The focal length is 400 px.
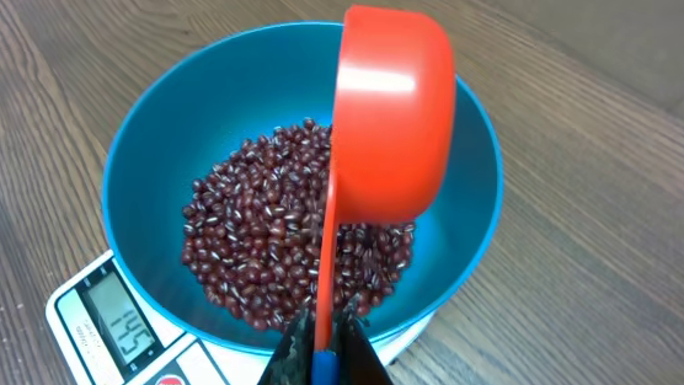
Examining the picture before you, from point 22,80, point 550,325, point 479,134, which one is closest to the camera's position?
point 479,134

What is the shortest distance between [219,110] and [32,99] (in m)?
0.21

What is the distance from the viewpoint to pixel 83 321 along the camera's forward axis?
0.22 metres

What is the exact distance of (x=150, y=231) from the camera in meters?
0.18

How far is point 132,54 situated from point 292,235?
0.882 ft

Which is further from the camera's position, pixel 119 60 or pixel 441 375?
pixel 119 60

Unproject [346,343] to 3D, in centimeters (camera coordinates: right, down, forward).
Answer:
(0.1, 3.0, 7.9)

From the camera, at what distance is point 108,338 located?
211 millimetres

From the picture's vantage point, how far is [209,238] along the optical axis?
0.647ft

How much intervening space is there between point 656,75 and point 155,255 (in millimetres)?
378

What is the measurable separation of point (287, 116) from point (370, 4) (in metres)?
0.21

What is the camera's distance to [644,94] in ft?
1.08

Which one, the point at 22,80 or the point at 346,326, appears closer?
the point at 346,326

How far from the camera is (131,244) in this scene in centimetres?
15.7

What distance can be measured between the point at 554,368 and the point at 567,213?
0.10 meters

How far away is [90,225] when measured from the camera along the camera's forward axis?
0.27m

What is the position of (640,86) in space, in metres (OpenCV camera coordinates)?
(0.246, -0.087, 0.330)

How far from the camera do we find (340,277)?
19.0cm

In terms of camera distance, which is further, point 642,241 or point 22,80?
point 22,80

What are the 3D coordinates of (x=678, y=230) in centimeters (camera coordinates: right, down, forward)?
(22.4, 2.5, 26.7)

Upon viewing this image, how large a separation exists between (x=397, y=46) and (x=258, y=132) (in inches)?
6.14

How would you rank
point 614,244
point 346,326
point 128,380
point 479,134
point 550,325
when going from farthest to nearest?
1. point 614,244
2. point 550,325
3. point 128,380
4. point 479,134
5. point 346,326

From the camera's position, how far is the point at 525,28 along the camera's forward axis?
0.37 meters
